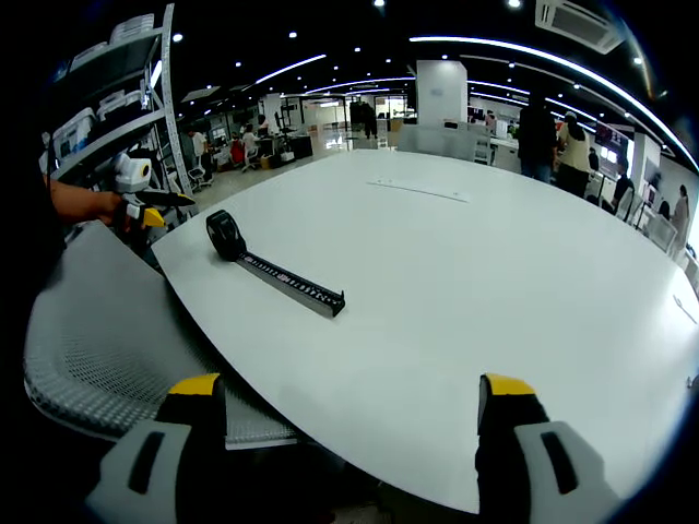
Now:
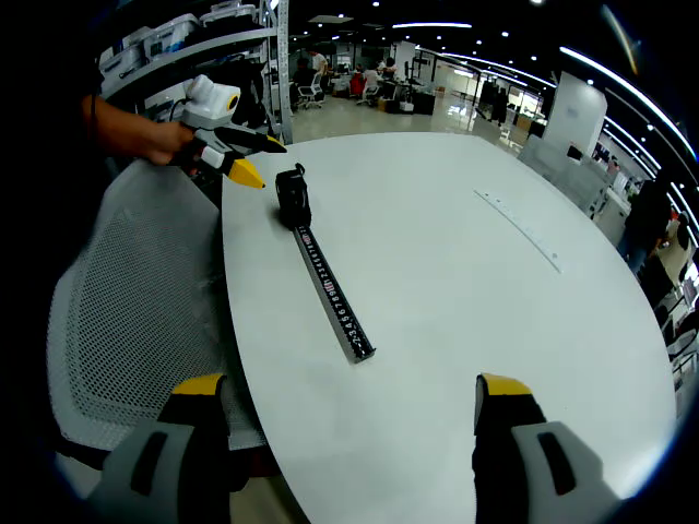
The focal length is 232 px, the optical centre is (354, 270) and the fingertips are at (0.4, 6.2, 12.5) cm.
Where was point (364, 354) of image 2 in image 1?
[337, 302]
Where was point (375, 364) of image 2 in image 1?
[350, 309]
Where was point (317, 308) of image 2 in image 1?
[278, 297]
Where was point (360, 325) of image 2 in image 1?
[323, 287]
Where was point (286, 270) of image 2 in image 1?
[240, 287]
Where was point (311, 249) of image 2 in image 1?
[256, 263]
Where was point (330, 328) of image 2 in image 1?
[297, 303]
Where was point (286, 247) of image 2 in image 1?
[234, 273]
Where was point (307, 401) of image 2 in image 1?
[307, 363]
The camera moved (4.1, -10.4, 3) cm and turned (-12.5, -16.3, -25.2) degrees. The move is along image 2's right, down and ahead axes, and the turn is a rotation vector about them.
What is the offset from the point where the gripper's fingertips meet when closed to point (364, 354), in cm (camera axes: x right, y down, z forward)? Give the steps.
In image 1: (337, 302)
Lens distortion: small
Without the rotation = (337, 302) rotated by (12.5, 16.3, 25.2) degrees = (401, 257)
Parallax in y = 257 − 354 = -97 px
Pixels from centre = 257 − 270 = -13 px
Depth = (focal length × move down − pixels from centre × move ahead) / parallax = (232 × (-10.4) − (-13) × 3) / (-97) = (-2412.8 − (-39)) / (-97) = -2373.8 / (-97) = 24.5 cm
Right of the camera ≈ 1.2 cm
Down from the camera ≈ 9.2 cm
Offset = (right, down, depth) − fingertips = (1.2, 9.2, 24.5) − (0.4, 6.2, 12.5) = (0.8, 3.0, 12.0) cm
If I closed now, would that point be between the fingertips? no
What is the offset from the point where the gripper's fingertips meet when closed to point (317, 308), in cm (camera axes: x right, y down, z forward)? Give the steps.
In image 1: (278, 297)
Lens distortion: small
Without the rotation = (278, 297) rotated by (12.5, 16.3, 25.2) degrees = (351, 228)
Parallax in y = 228 − 308 = -80 px
Pixels from centre = 228 − 270 = -42 px
Depth = (focal length × move down − pixels from centre × move ahead) / parallax = (232 × (-10.4) − (-42) × 3) / (-80) = (-2412.8 − (-126)) / (-80) = -2286.8 / (-80) = 28.6 cm
Right of the camera = (x − centre x) × depth / focal length = (317 − 354) × 28.6 / 232 = -4.6 cm
Down from the camera = (y − centre y) × depth / focal length = (308 − 270) × 28.6 / 232 = 4.7 cm
Offset = (right, down, depth) − fingertips = (-4.6, 4.7, 28.6) − (0.4, 6.2, 12.5) = (-5.0, -1.5, 16.1) cm
If I closed now, would that point be between the fingertips? no
